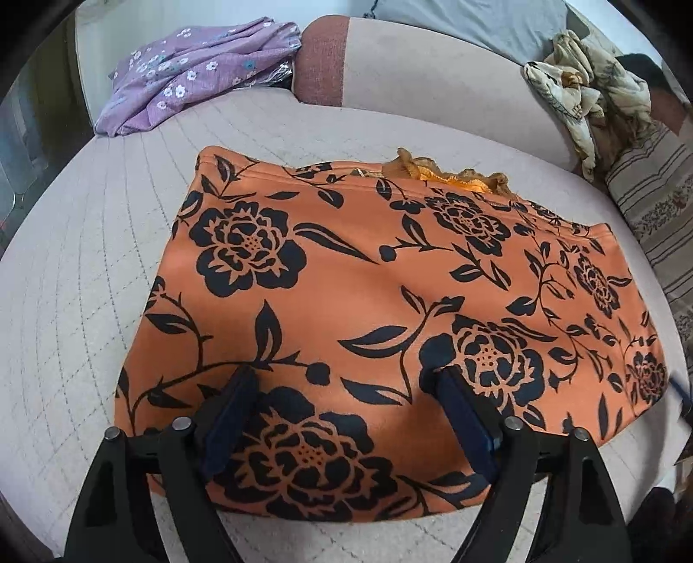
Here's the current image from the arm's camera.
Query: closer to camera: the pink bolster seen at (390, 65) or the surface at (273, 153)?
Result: the surface at (273, 153)
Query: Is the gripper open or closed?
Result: Open, with fingers apart
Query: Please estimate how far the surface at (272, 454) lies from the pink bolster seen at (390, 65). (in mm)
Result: 554 mm
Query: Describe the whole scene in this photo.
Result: An orange fabric item with a black floral pattern lies spread on a pale, quilted-looking surface, with two dark gripper fingers reaching over it from the bottom. Behind it are a bolster-like cushion with a darker pinkish-brown end, a purple cloth with small white flowers, and a greyish cushion or cloth. On the right are a crumpled patterned cloth and a striped, patterned cushion.
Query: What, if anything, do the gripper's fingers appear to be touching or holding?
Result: The fingertips are over the patterned fabric and may be touching it, but they don't appear to be gripping anything.
